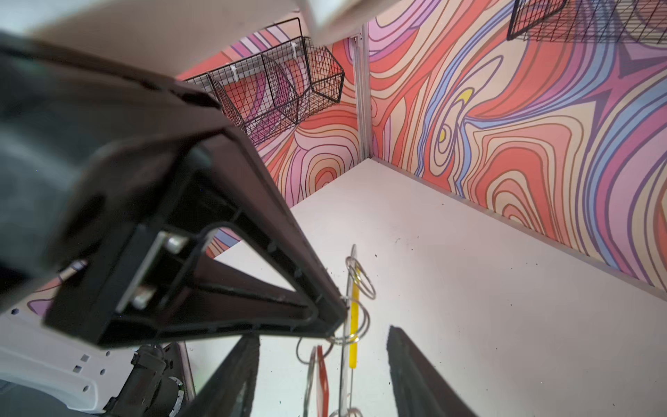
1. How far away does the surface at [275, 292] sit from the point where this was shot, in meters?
About 0.098 m
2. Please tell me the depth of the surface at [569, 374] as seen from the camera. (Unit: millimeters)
About 343 mm
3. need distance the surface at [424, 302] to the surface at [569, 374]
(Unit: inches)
About 8.1 in
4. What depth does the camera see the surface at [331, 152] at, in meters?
About 0.798 m
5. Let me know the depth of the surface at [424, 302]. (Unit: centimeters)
About 45.4 cm
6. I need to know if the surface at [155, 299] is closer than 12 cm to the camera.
Yes
